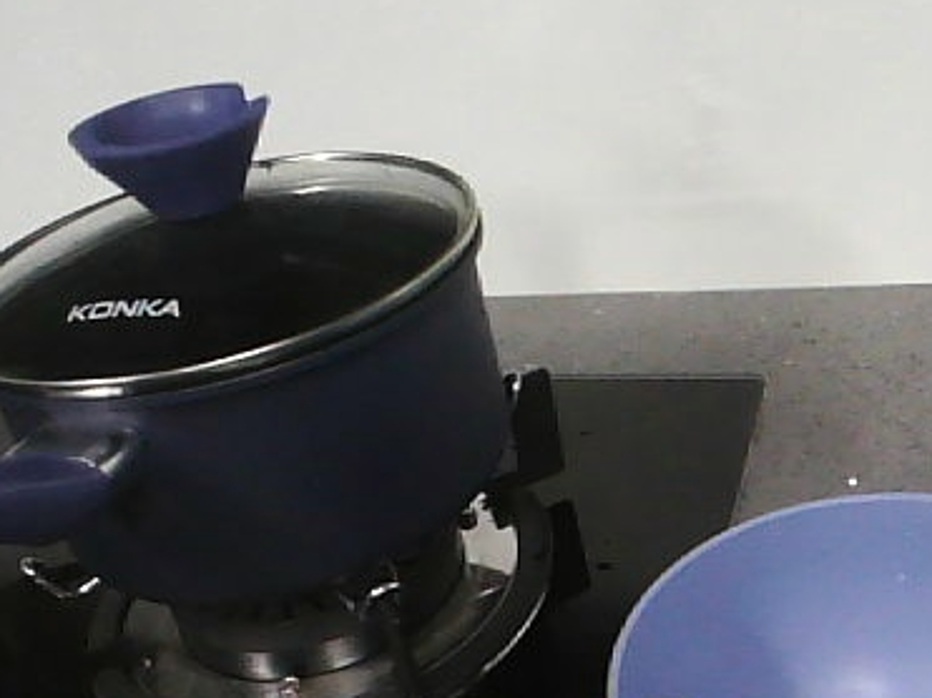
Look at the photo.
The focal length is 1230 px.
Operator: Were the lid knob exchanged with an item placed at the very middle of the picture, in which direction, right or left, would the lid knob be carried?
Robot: right
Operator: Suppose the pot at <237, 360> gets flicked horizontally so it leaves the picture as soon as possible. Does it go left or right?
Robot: left
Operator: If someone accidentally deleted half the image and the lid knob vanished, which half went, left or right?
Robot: left
